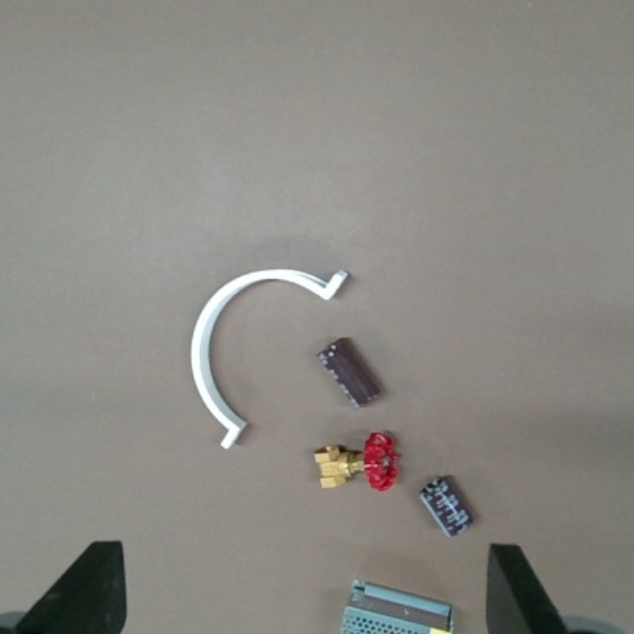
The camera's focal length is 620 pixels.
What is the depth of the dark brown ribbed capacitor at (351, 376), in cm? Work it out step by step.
Actual span ≈ 6.1 cm
Edge pixels: (331, 345), (368, 402)
Span in pixels = sqrt((368 - 331)^2 + (402 - 345)^2) = 68 px
Distance = focal length * actual span / span in pixels = 620 * 6.1 / 68 = 55.6 cm
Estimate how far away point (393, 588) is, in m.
0.597
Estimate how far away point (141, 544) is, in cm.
63.8
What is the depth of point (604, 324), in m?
0.534
